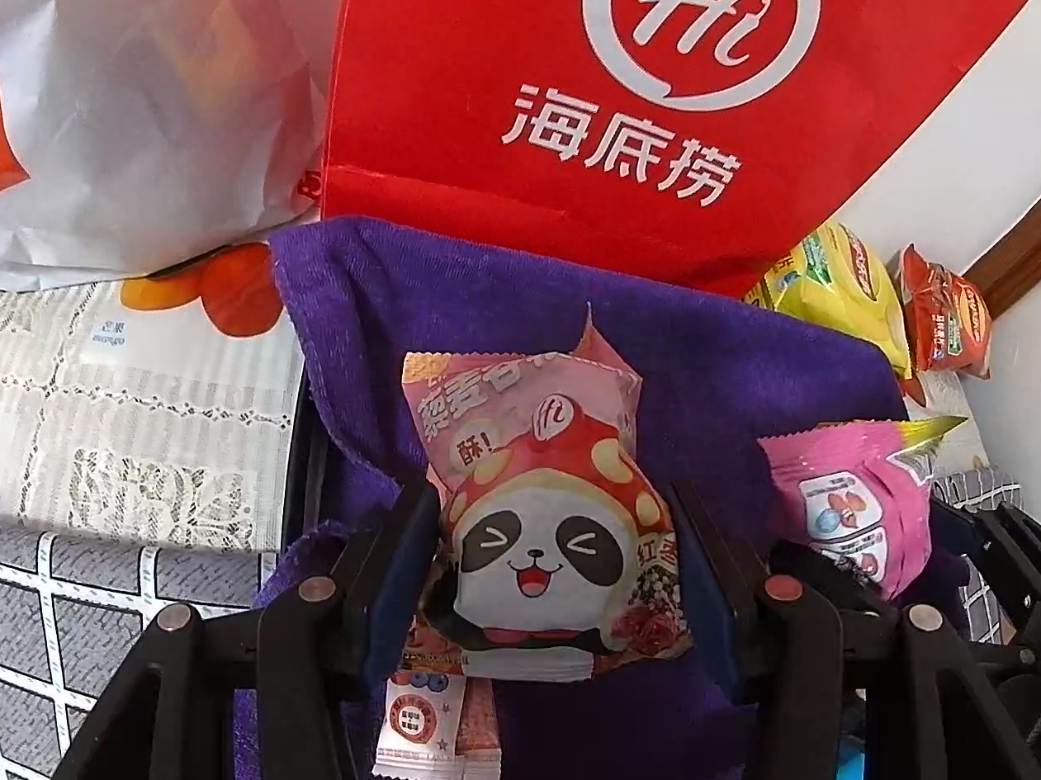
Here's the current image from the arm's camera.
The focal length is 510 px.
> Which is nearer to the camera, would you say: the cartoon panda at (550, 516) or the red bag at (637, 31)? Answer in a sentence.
Between the cartoon panda at (550, 516) and the red bag at (637, 31), the one more in the foreground is the cartoon panda.
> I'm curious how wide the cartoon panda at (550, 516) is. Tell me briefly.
The cartoon panda at (550, 516) measures 4.3 cm across.
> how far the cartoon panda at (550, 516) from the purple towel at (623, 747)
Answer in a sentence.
The straight-line distance between the cartoon panda at (550, 516) and the purple towel at (623, 747) is 11.3 cm.
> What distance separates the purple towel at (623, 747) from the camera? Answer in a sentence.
The photo places the purple towel at (623, 747) at a depth of 13.7 cm.
